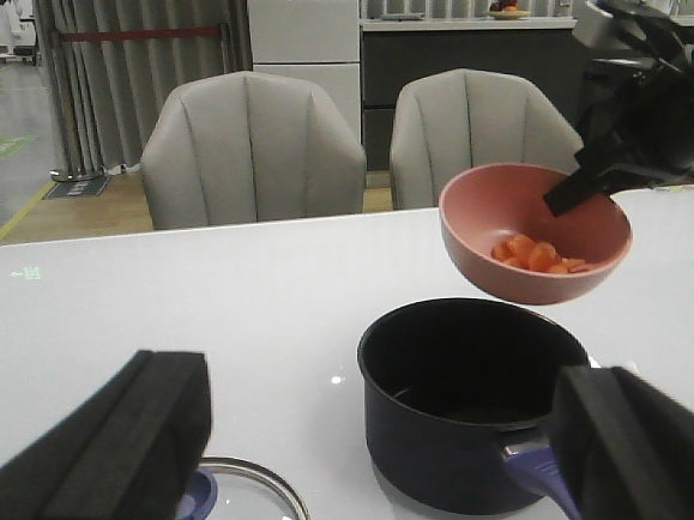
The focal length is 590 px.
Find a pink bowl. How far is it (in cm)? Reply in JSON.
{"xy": [492, 203], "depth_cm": 46.6}
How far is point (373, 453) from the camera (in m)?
0.446
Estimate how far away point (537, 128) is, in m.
1.416
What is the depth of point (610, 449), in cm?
8.4
